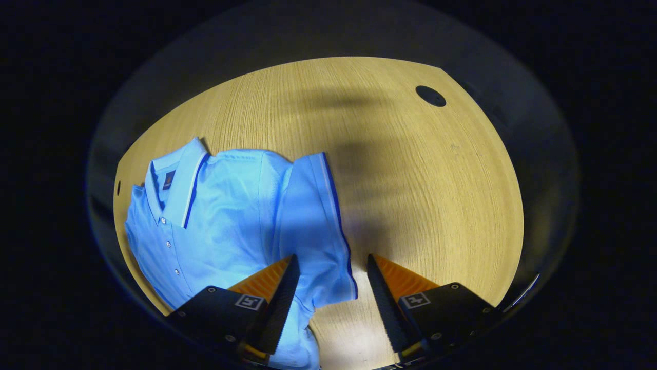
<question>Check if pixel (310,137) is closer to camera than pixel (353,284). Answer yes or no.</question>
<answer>No</answer>
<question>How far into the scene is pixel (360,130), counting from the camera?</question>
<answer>159 millimetres</answer>
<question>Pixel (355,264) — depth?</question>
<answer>131 millimetres</answer>
